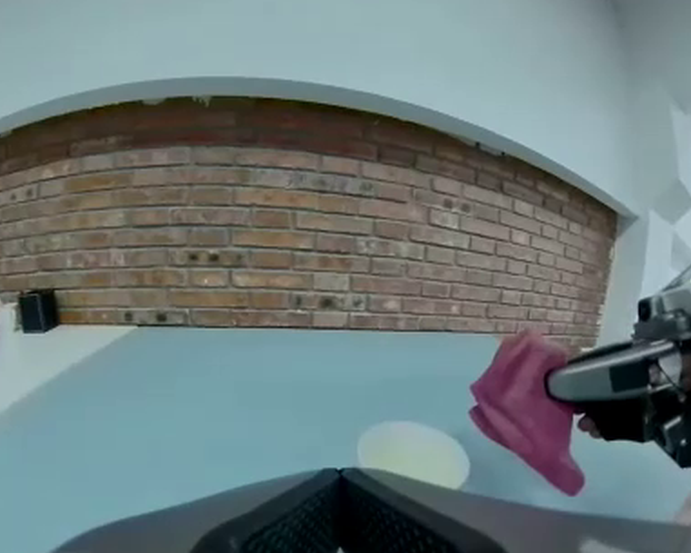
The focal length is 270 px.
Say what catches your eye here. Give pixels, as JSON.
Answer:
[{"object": "white mug", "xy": [416, 452]}]

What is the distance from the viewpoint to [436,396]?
1.364ft

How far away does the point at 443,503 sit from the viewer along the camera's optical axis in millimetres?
65

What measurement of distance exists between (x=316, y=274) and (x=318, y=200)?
20.4 centimetres

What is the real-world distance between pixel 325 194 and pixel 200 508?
2.479 ft

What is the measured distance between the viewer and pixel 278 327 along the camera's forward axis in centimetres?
74.9

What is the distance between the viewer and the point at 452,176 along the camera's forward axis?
0.833m

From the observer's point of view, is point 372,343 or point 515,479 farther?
point 372,343

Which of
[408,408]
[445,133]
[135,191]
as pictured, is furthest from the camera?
[445,133]

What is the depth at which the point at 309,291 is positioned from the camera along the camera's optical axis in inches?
30.05

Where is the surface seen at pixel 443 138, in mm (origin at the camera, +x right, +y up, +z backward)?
(302, 434, -815)

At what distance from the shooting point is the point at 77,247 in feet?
1.937

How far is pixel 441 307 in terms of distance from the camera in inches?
33.92

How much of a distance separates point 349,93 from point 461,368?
2.297 ft

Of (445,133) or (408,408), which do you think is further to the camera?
(445,133)

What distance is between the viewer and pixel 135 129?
613mm

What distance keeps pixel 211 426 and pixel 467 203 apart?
0.901 meters

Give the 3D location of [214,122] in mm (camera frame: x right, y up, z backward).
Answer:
(-339, 427, -667)
